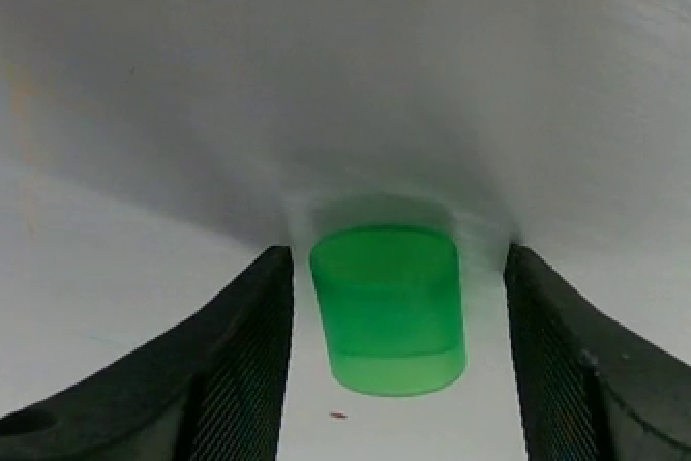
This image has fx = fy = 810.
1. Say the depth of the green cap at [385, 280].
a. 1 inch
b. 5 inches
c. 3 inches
b.
